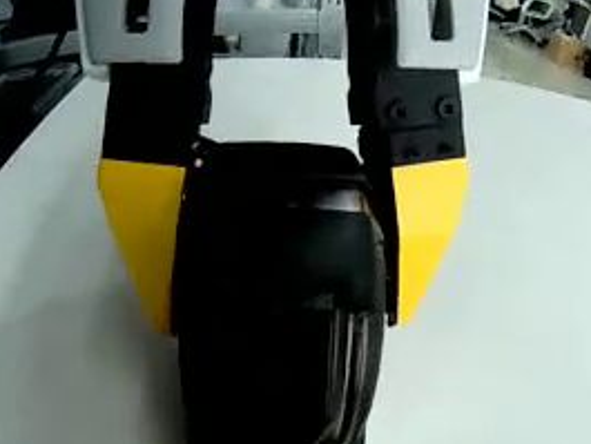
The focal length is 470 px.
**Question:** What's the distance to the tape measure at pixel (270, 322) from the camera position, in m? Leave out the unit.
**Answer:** 0.090

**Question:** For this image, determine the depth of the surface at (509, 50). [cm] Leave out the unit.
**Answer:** 389.0

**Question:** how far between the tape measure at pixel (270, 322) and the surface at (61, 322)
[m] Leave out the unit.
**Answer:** 0.123

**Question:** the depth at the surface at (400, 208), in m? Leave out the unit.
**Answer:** 0.114

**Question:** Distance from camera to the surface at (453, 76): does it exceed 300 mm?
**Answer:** No

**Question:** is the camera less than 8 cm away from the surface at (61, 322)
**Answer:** No

